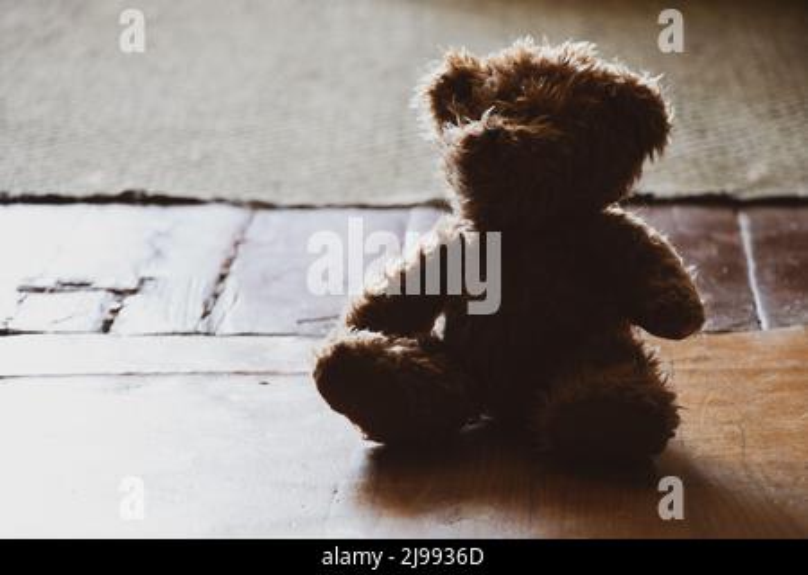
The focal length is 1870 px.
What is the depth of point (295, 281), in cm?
132.8
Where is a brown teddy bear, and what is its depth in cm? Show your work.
Pixel: (552, 270)
Opposite edges: (491, 417), (588, 44)
Span in pixels = √((588 − 491)² + (417 − 44)²) = 385 px
True span ≈ 21.0 cm
Depth = focal length × true span ÷ span in pixels = 1870 × 21.0 ÷ 385 = 102.0 cm
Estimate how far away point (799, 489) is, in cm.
100.7
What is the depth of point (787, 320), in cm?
125.0
